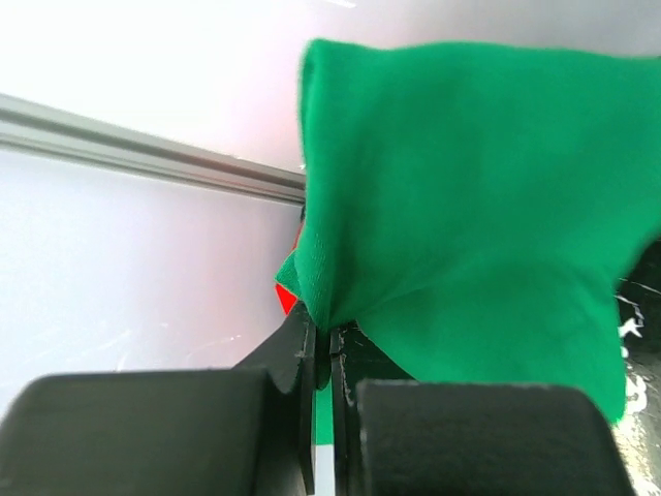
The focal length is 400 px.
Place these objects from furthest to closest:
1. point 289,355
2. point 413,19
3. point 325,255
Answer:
point 413,19, point 325,255, point 289,355

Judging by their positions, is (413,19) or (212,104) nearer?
(413,19)

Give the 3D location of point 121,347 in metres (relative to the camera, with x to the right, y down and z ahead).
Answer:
(-0.178, 0.081, 0.338)

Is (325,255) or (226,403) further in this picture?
(325,255)

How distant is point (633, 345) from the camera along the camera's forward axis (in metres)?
0.315

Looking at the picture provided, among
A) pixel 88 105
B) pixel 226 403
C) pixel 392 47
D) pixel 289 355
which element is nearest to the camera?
pixel 226 403

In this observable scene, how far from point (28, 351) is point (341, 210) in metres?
0.285

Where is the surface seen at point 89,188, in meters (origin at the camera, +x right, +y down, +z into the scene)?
(-0.206, -0.054, 0.339)

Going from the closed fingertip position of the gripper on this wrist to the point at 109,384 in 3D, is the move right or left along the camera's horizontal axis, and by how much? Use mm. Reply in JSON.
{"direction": "left", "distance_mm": 16}

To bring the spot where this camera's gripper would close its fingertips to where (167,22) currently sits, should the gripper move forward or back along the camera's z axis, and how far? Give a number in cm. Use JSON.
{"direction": "forward", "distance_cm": 9.1}

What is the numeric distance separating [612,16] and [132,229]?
0.411 metres

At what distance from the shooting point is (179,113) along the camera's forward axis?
337 mm

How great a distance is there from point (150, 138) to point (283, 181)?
163 millimetres

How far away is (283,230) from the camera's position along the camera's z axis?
494 mm

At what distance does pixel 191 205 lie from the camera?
408 mm

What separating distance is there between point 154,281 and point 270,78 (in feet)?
0.679

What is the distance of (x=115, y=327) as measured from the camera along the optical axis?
0.337 metres

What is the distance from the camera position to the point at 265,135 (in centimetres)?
39.7

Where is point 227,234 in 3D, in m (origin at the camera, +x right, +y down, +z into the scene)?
(-0.113, -0.019, 0.435)

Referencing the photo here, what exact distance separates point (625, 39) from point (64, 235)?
18.31 inches

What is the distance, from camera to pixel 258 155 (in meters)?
0.434

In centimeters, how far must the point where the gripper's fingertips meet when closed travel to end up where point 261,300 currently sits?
31.5

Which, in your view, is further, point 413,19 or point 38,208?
point 38,208

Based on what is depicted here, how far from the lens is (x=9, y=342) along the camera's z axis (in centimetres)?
28.5

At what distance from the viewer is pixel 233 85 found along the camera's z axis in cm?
31.0

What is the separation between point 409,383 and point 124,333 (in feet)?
1.193

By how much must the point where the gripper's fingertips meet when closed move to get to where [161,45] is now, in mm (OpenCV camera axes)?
(-108, -153, 109)
